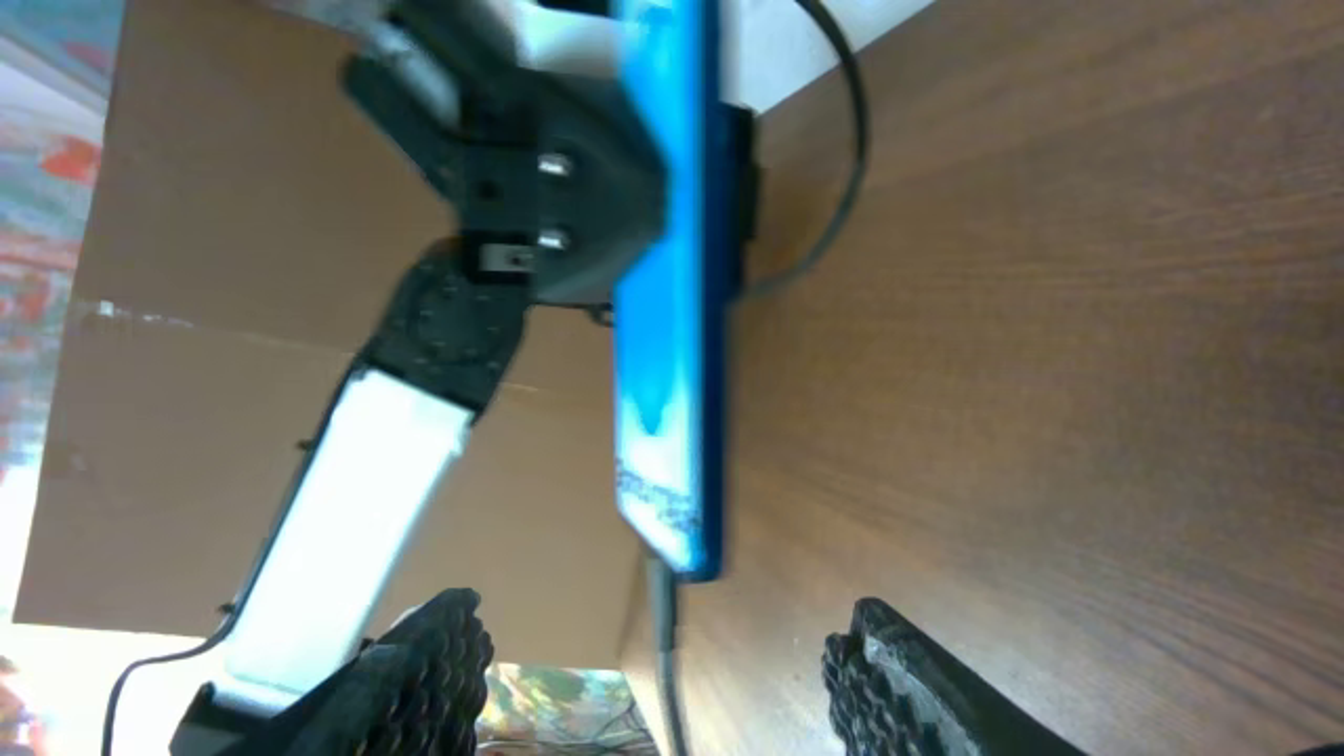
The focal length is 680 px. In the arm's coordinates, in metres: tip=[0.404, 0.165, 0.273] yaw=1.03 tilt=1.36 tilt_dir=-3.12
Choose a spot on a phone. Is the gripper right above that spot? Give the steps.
Phone: at (668, 297)
Spot straight below the gripper: right of the image
Offset right in the image ~ -0.013 m
Offset up in the image ~ 0.069 m
Image right, in the arm's axes = (cos(yaw), sin(yaw)) = (cos(1.03), sin(1.03)) = (0.515, 0.857)
Image up, in the arm's axes = (-sin(yaw), cos(yaw)) = (-0.857, 0.515)
Move = offset right * image right + offset up * image up = -0.013 * (0.515, 0.857) + 0.069 * (-0.857, 0.515) = (-0.066, 0.024) m
Target = tip + move = (0.404, 0.165) + (-0.066, 0.024) = (0.338, 0.189) m
Distance to move = sqrt((-0.066)**2 + 0.024**2) = 0.070 m
Lined up (within 0.02 m)? 0.070 >= 0.02, so no
